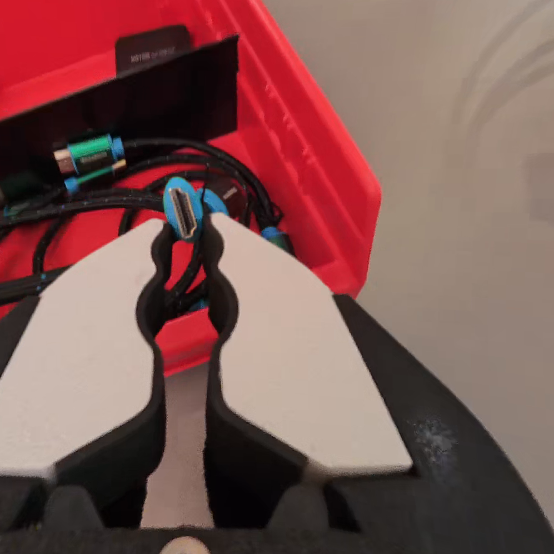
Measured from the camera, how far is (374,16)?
360 millimetres

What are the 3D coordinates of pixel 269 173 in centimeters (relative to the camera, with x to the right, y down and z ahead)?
(-0.8, -6.4, 27.2)

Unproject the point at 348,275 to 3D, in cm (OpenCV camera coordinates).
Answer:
(2.9, -0.2, 21.1)

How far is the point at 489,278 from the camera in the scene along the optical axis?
0.273 meters

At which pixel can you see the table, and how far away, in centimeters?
(524, 328), 26.1 centimeters

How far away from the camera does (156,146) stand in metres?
0.272

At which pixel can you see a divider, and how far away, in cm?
(109, 115), 25.0 cm

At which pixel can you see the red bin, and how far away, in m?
[323, 161], 0.202 m

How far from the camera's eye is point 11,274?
0.265 meters

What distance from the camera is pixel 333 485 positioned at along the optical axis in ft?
0.215

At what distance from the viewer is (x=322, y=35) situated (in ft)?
1.159

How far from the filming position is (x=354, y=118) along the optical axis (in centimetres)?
31.9

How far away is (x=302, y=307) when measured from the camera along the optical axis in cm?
9.5

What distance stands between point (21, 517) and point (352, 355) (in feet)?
0.190
